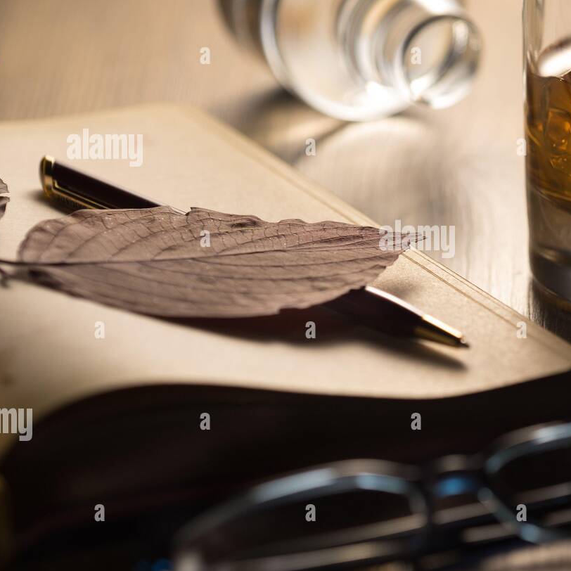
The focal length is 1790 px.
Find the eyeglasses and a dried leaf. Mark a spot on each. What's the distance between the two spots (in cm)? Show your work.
Eyeglasses: pixel (466, 501), depth ≈ 42.4 cm
Dried leaf: pixel (201, 259), depth ≈ 47.7 cm
Difference in the image plane ≈ 9.0 cm
Depth difference = 47.7 - 42.4 = 5.3 cm
Straight-line distance = sqrt(difference in the image plane^2 + depth difference^2) = sqrt(9.0^2 + 5.3^2) = 10.4 cm
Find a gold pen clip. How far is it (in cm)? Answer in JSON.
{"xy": [62, 190], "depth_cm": 52.6}
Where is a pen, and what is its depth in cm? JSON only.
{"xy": [347, 306], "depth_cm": 46.5}
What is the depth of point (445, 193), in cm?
62.3
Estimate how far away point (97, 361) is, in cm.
42.1
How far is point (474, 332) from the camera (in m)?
0.466
